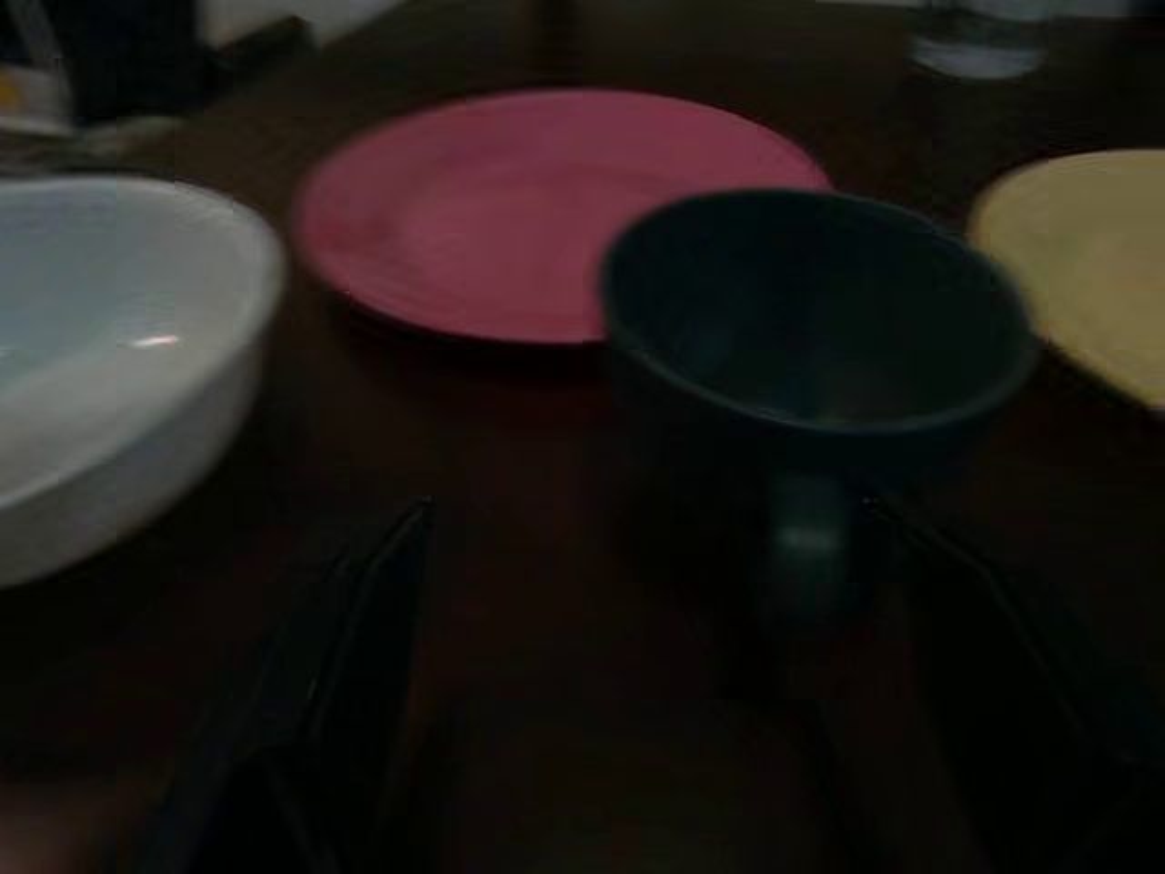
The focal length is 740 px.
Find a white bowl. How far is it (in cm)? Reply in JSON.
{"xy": [139, 283], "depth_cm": 21.4}
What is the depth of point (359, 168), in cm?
29.9
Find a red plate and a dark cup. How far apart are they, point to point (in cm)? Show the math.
Red plate: pixel (466, 219), depth ≈ 29.3 cm
Dark cup: pixel (814, 346), depth ≈ 19.8 cm
Difference across the image ≈ 12.5 cm
Depth difference = 29.3 - 19.8 = 9.5 cm
Straight-line distance = sqrt(difference across the image^2 + depth difference^2) = sqrt(12.5^2 + 9.5^2) = 15.7 cm
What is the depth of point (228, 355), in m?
0.150
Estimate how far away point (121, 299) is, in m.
0.216
